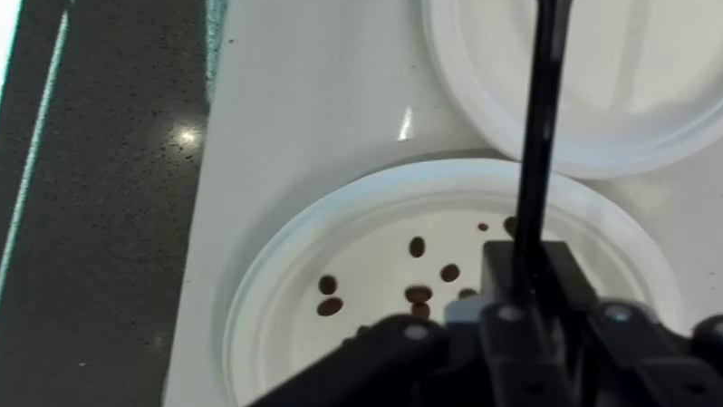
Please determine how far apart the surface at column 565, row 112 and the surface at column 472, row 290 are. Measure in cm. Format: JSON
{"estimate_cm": 9.5}
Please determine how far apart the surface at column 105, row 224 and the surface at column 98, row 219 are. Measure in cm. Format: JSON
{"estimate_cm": 1.7}
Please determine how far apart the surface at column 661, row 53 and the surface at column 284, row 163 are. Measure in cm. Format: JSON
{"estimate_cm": 16.4}
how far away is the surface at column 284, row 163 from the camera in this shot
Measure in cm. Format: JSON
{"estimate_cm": 29.0}
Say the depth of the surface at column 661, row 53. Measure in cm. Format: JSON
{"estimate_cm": 26.8}
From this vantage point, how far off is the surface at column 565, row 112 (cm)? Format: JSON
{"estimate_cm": 27.8}
